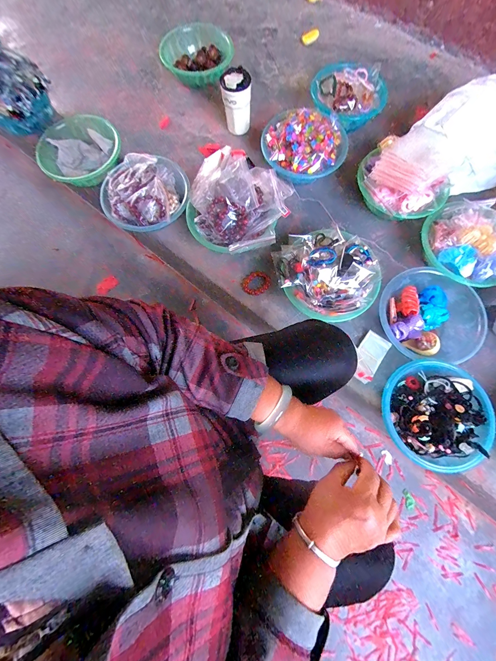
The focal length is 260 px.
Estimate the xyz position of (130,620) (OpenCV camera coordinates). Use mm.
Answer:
(-68, 169, 148)

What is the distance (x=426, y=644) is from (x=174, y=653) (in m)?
0.92

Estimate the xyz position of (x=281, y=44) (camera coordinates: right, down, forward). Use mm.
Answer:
(128, -1062, 971)

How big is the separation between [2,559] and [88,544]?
0.129ft

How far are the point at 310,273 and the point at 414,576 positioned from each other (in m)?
0.86

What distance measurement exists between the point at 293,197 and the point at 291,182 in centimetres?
3.9

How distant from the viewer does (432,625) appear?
2.164 ft

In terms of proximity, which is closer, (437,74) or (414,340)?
(414,340)

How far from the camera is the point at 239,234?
0.67m

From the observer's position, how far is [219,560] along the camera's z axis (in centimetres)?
20.7

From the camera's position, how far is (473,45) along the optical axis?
34.91 inches

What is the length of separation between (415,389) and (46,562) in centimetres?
68.9

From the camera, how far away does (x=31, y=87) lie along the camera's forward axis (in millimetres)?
921

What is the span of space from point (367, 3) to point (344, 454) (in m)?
1.52

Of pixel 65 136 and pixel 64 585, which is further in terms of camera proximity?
pixel 65 136

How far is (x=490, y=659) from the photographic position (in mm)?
646

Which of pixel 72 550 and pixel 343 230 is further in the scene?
pixel 343 230

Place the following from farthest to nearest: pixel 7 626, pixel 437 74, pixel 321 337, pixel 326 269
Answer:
pixel 437 74 > pixel 326 269 > pixel 321 337 > pixel 7 626

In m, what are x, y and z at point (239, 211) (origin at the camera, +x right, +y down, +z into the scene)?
(-0.020, -0.297, 0.643)

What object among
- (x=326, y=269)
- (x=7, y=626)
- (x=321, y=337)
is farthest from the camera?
(x=326, y=269)

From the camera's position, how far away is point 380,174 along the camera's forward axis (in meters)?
0.65

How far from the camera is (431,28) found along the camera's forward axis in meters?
0.91

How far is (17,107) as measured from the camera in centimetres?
85.9
